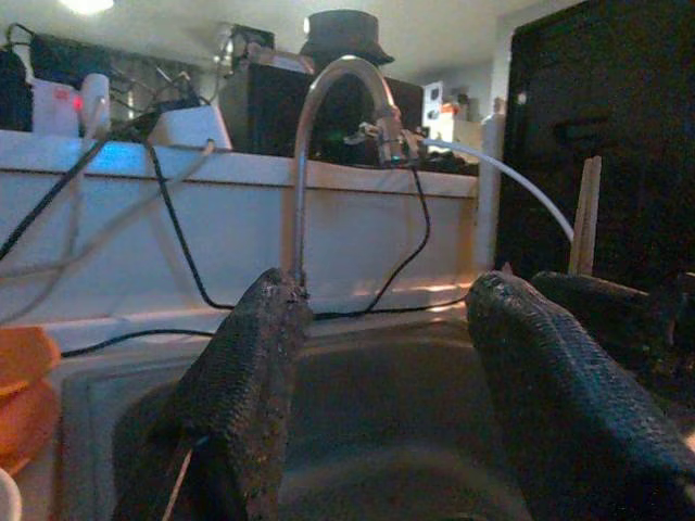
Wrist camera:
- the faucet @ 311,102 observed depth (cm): 50.4
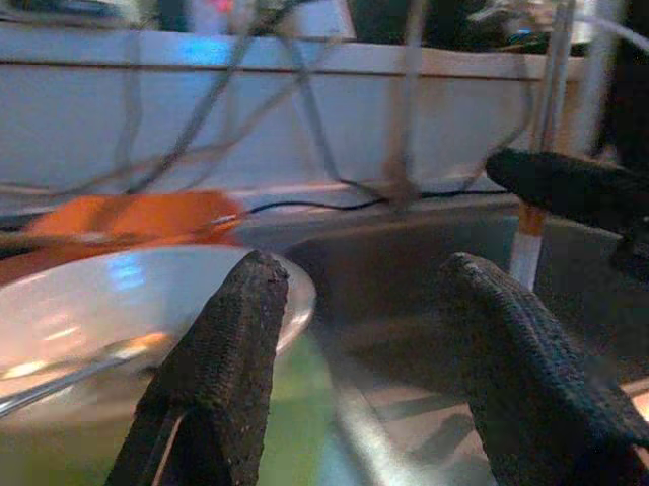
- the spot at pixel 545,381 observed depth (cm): 6.0
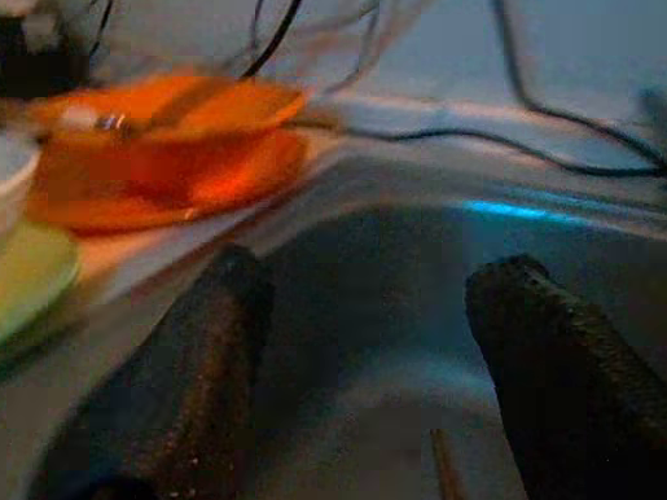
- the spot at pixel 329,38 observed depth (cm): 45.7
